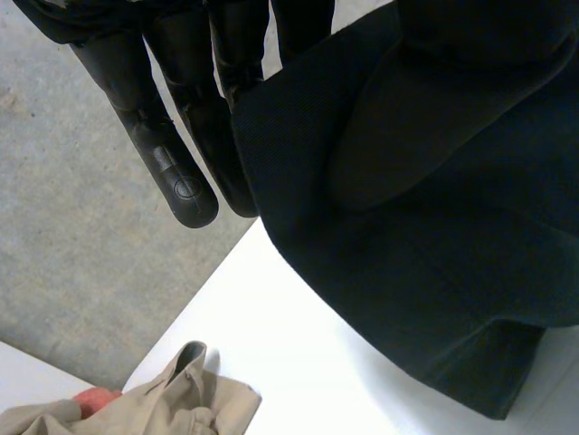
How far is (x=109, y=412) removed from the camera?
0.377 metres

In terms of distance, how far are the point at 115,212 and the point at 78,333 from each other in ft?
0.735

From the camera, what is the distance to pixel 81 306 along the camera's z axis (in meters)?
0.603

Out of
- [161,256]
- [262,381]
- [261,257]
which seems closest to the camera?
[262,381]

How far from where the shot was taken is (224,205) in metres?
0.641

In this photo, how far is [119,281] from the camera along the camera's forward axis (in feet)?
2.012

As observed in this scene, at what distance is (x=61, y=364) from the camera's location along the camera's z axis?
611mm

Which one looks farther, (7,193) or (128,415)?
(7,193)

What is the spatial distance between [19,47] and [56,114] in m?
0.098

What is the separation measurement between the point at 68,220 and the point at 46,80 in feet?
0.705

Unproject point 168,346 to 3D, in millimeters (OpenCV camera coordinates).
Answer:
(-200, 207, 580)

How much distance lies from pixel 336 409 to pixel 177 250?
1.520 feet

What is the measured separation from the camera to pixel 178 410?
11.13 inches

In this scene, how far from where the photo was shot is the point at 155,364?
58.1cm

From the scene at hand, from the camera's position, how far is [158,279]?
0.632 m

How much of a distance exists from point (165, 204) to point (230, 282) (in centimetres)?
18.4

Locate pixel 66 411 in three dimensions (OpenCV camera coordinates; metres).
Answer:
(-0.279, 0.239, 0.439)

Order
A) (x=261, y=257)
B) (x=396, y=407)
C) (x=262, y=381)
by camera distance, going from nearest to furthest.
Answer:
(x=396, y=407) → (x=262, y=381) → (x=261, y=257)

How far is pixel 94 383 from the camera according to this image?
2.071 feet

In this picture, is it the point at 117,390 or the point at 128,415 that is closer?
the point at 128,415

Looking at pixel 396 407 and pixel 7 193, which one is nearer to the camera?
pixel 396 407

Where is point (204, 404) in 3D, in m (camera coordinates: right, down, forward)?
(-0.078, 0.166, 0.318)

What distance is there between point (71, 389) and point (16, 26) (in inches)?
22.03
